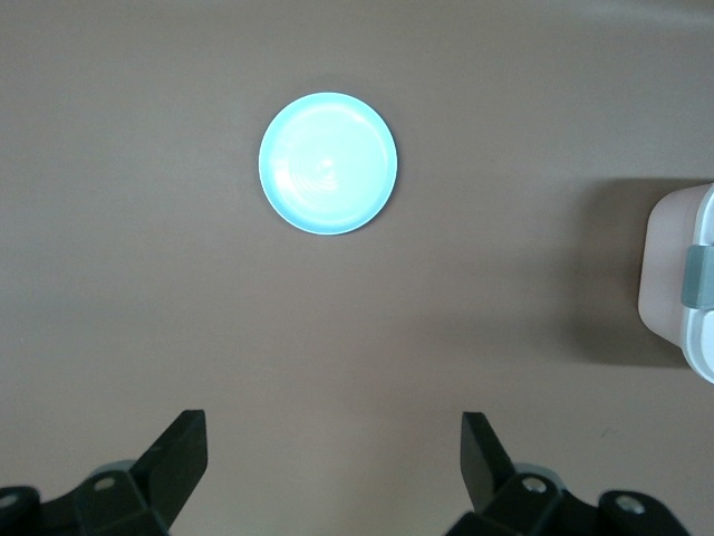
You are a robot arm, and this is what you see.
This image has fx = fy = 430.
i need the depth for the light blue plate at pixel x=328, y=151 58.4 cm
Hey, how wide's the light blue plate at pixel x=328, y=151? 18.5 cm
